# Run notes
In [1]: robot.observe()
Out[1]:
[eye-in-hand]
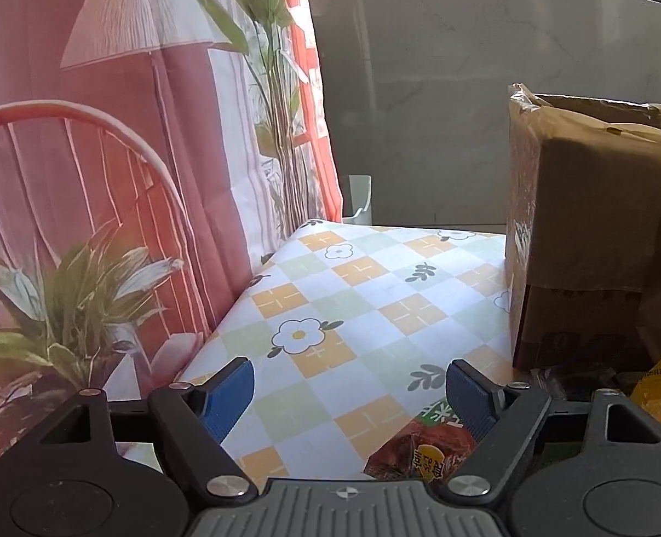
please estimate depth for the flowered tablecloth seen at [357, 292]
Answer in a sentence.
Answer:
Looking through the camera, the flowered tablecloth seen at [357, 292] is about 49.1 cm away.
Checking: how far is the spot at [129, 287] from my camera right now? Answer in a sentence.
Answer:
The camera sees the spot at [129, 287] at a depth of 35.3 cm.
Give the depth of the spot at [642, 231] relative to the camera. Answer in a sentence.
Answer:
Judging by eye, the spot at [642, 231] is 22.9 cm from the camera.
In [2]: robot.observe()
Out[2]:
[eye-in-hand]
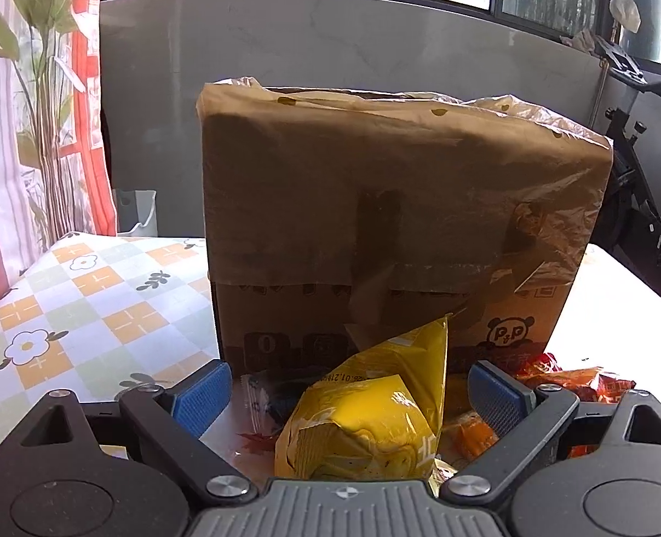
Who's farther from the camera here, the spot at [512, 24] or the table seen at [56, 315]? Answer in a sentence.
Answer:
Seen from the camera, of the spot at [512, 24] and the table seen at [56, 315] the further one is the spot at [512, 24].
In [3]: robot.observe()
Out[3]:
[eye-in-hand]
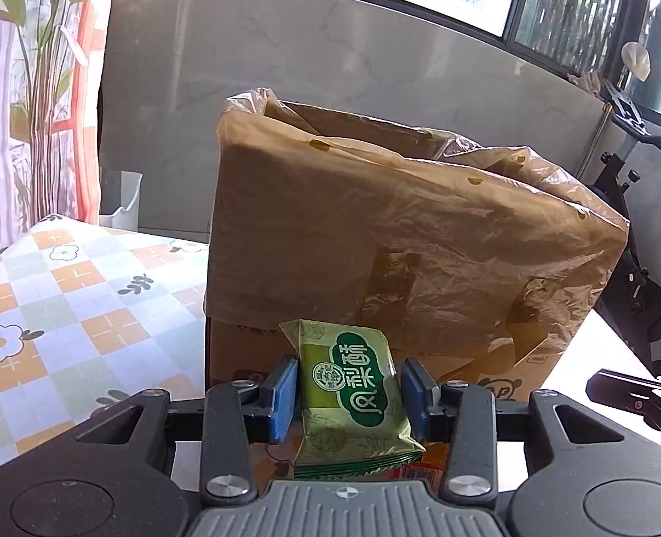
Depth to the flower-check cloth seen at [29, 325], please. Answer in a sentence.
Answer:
Measured from the camera, the flower-check cloth seen at [29, 325] is 32.3 cm away.
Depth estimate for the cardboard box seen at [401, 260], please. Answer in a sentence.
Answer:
The camera is separated from the cardboard box seen at [401, 260] by 24.6 cm.
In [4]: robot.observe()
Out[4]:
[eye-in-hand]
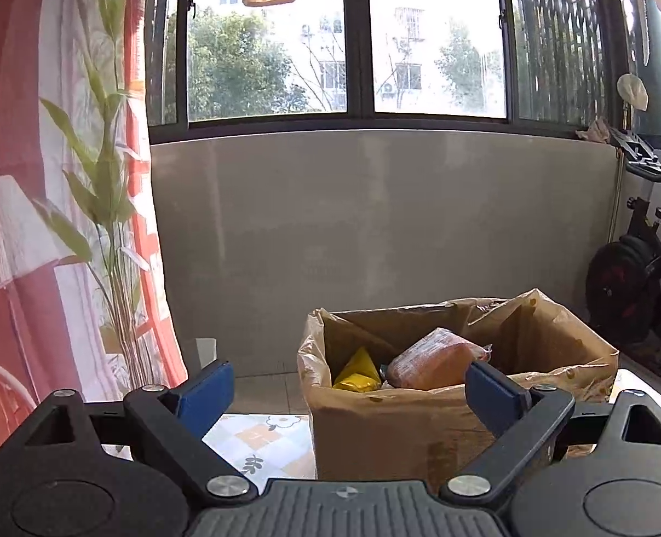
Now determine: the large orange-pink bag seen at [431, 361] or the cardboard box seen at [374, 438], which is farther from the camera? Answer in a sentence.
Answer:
Depth comparison of the large orange-pink bag seen at [431, 361] and the cardboard box seen at [374, 438]: the farther is the large orange-pink bag.
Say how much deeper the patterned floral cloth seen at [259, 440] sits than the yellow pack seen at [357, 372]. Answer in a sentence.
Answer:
Seen from the camera, the patterned floral cloth seen at [259, 440] lies further off than the yellow pack seen at [357, 372] by about 11.5 cm.
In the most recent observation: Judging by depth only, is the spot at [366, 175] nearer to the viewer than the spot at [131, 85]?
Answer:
Nope
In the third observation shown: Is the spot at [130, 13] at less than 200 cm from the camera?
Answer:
Yep
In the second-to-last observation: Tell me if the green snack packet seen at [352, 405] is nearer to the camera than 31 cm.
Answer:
Yep
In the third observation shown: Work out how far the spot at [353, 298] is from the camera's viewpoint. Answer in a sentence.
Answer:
Relative to the camera, the spot at [353, 298] sits at a depth of 25.8 cm.
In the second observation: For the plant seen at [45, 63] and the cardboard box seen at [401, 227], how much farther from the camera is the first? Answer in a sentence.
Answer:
The additional distance from the camera to the plant seen at [45, 63], beyond the cardboard box seen at [401, 227], is 19.9 cm.
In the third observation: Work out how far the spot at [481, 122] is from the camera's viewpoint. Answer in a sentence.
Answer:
From where the picture was taken, the spot at [481, 122] is about 156.2 cm away.
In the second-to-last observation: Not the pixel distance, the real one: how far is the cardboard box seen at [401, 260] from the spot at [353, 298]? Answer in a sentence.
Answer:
distance from the cardboard box seen at [401, 260] to the spot at [353, 298] is roughly 3.9 cm
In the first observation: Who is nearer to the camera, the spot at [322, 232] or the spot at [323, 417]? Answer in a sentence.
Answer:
In the comparison between the spot at [322, 232] and the spot at [323, 417], the closer to the camera is the spot at [323, 417].
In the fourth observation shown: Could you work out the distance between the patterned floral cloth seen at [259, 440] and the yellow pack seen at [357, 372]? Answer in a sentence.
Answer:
The distance separating the patterned floral cloth seen at [259, 440] and the yellow pack seen at [357, 372] is roughly 23.1 cm.
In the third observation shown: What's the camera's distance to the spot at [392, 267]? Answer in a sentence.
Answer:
Seen from the camera, the spot at [392, 267] lies at a depth of 24.8 cm.
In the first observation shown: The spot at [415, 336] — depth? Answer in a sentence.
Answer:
In camera coordinates, the spot at [415, 336] has a depth of 41.6 cm.
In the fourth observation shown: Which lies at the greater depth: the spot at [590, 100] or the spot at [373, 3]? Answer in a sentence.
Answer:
As for the spot at [590, 100] and the spot at [373, 3], the farther away is the spot at [590, 100].
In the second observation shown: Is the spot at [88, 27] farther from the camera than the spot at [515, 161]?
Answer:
Yep
